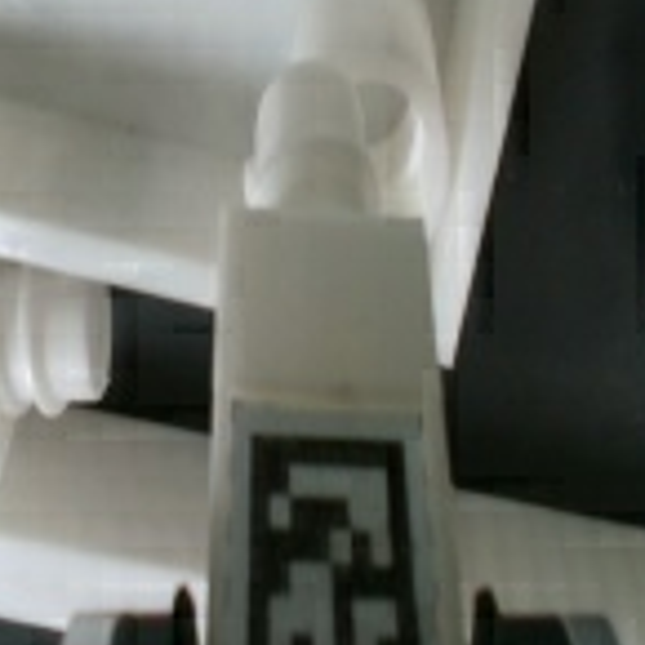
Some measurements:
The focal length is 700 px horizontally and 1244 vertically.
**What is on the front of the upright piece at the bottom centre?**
A pixelated square-grid marker

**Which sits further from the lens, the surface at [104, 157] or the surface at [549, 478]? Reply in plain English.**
I think the surface at [549, 478].

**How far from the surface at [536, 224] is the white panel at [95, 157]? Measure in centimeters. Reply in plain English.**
Roughly 11.2 cm in a straight line.

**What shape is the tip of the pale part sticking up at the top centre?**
It has a rounded, dome-like tip.

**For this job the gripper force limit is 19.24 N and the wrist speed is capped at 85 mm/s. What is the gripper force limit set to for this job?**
The gripper force limit is set to 19.24 N.

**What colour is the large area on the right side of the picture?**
Black or very dark grey

